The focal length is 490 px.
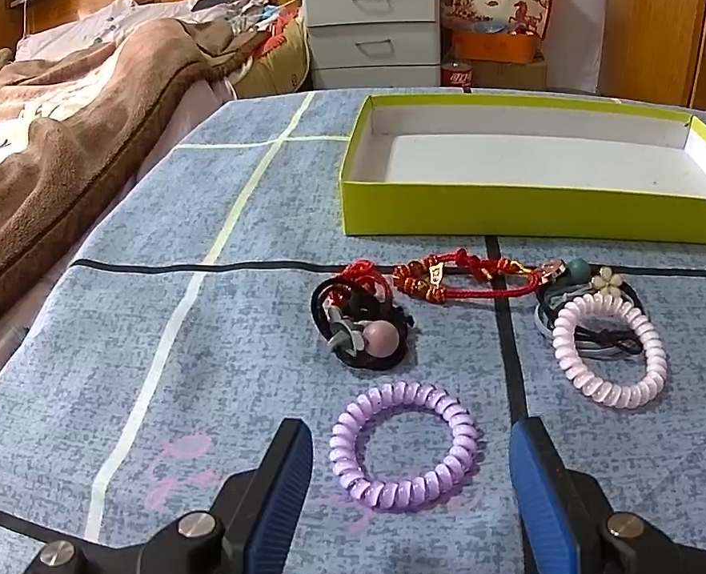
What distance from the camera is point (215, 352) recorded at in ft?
0.712

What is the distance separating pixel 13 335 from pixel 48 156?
28.6 centimetres

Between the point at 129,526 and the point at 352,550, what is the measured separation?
3.22 inches

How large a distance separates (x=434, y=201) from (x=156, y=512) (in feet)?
0.637

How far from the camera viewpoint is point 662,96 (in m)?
1.021

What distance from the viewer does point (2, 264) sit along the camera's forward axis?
0.439 m

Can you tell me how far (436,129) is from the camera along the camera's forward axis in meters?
0.368

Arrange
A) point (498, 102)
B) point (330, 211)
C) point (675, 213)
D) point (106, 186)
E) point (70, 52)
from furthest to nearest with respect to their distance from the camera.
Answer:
point (70, 52) > point (106, 186) > point (498, 102) > point (330, 211) > point (675, 213)

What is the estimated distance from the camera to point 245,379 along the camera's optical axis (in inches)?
8.06

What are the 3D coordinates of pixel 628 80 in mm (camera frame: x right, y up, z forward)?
(847, 664, 1275)

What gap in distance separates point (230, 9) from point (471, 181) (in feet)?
4.599

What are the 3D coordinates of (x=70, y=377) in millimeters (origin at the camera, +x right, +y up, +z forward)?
(-138, -42, 208)

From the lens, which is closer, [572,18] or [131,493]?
[131,493]

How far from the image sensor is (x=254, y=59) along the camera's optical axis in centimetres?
112.0

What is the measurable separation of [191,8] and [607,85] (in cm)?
147.9

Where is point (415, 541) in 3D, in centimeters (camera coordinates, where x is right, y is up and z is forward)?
(1.8, -8.0, 13.9)

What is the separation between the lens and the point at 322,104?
0.446 m

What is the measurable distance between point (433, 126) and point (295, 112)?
0.139 m

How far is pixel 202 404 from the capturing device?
19.5 cm

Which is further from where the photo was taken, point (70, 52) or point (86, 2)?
point (86, 2)

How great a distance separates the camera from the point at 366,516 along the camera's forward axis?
14.9cm

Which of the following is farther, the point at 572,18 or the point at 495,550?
the point at 572,18

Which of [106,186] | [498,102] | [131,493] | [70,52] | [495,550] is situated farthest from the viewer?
[70,52]
